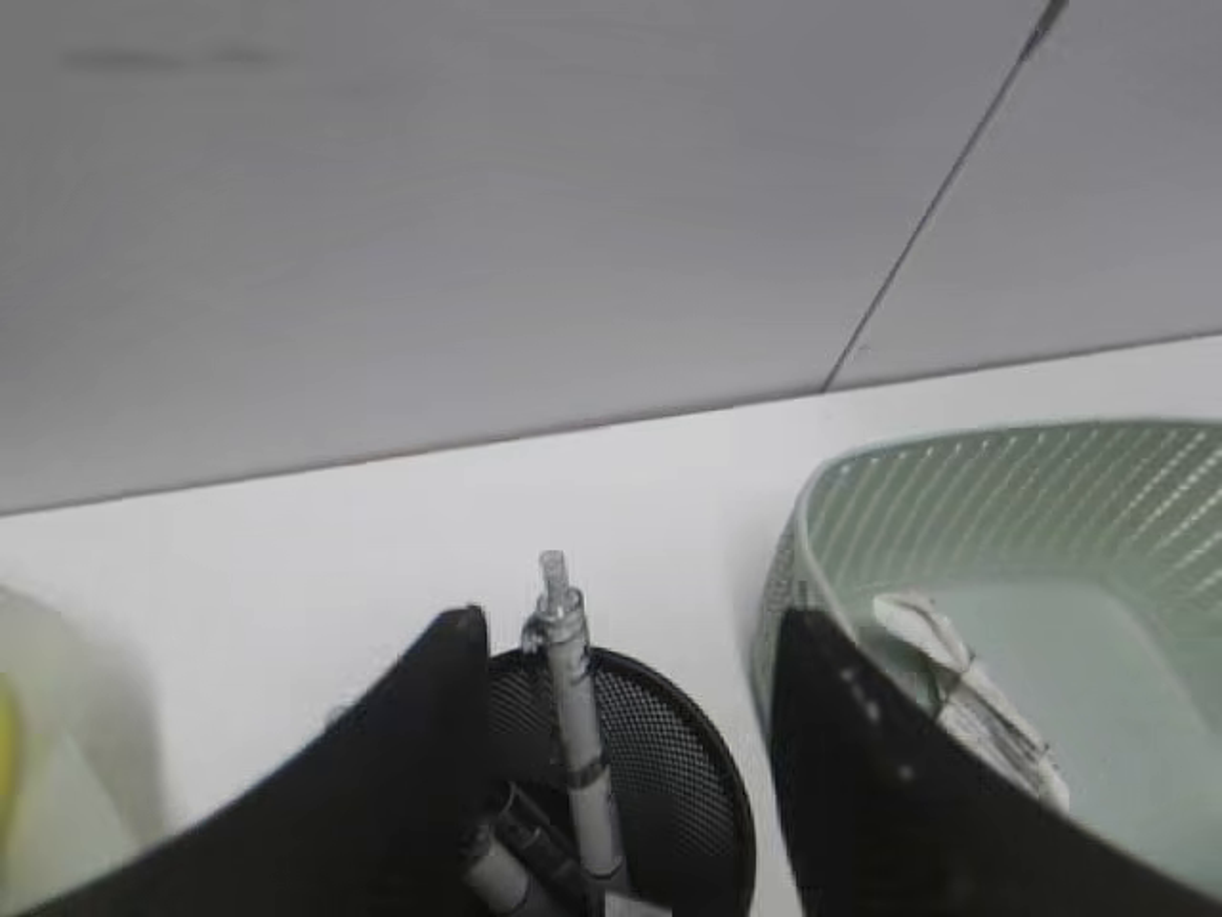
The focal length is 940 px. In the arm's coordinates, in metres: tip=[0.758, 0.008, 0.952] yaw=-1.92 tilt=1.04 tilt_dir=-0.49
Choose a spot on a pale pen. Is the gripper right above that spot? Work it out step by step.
Pale pen: at (577, 747)
Going straight down, the gripper lands at: (505, 869)
Gap right in the image ≈ 0.014 m
Gap up in the image ≈ 0.025 m
Image right, in the arm's axes = (cos(yaw), sin(yaw)) = (cos(-1.92), sin(-1.92)) = (-0.342, -0.940)
Image up, in the arm's axes = (-sin(yaw), cos(yaw)) = (0.940, -0.342)
Move = gap right · image right + gap up · image up = 0.014 · (-0.342, -0.940) + 0.025 · (0.940, -0.342) = (0.019, -0.022) m
Target = tip + move = (0.758, 0.008) + (0.019, -0.022) = (0.777, -0.014) m
Length of the move = √(0.019² + (-0.022)²) = 0.029 m
Lined up (within 0.02 m)? 0.029 ≥ 0.02, so no
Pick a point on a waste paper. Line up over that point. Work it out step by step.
Waste paper: at (965, 694)
Going straight down, the gripper lands at: (505, 869)
Gap right in the image ≈ 0.161 m
Gap up in the image ≈ 0.077 m
Image right, in the arm's axes = (cos(yaw), sin(yaw)) = (cos(-1.92), sin(-1.92)) = (-0.342, -0.940)
Image up, in the arm's axes = (-sin(yaw), cos(yaw)) = (0.940, -0.342)
Move = gap right · image right + gap up · image up = 0.161 · (-0.342, -0.940) + 0.077 · (0.940, -0.342) = (0.017, -0.178) m
Target = tip + move = (0.758, 0.008) + (0.017, -0.178) = (0.775, -0.170) m
Length of the move = √(0.017² + (-0.178)²) = 0.179 m
Lined up before the move (within 0.02 m)? 0.179 ≥ 0.02, so no
